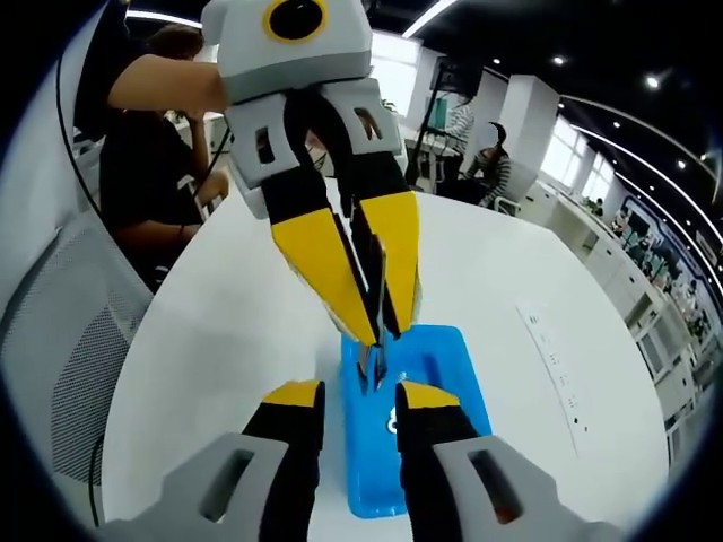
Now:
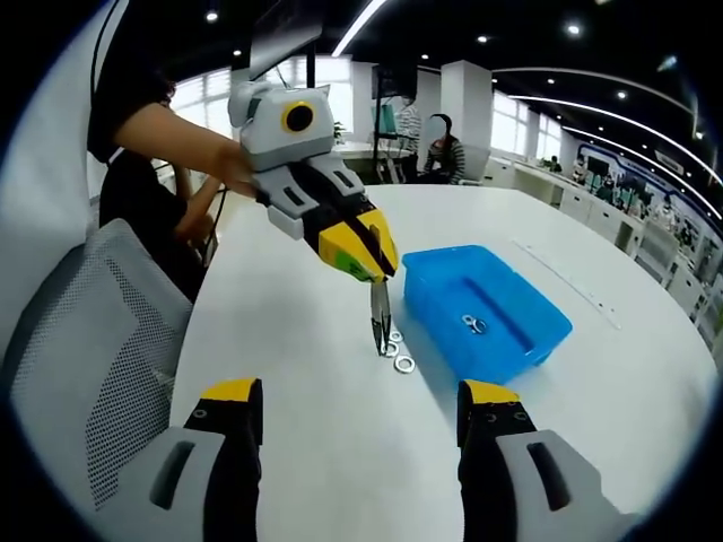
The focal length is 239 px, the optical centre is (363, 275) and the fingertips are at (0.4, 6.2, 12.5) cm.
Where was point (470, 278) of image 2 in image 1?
[433, 356]
